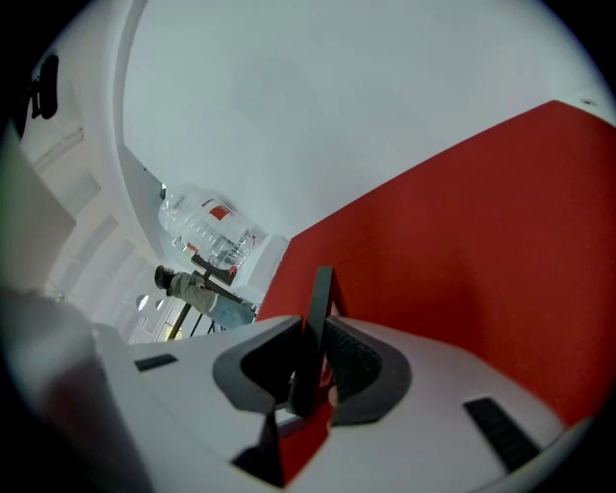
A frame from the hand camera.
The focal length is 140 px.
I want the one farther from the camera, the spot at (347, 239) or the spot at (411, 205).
spot at (347, 239)
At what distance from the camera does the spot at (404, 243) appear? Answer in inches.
9.3
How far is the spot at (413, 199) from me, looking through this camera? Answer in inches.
10.8
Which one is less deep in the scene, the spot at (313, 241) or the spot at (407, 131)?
spot at (407, 131)
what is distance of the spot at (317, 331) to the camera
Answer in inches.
4.1
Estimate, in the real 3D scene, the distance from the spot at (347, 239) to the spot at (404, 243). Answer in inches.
6.1
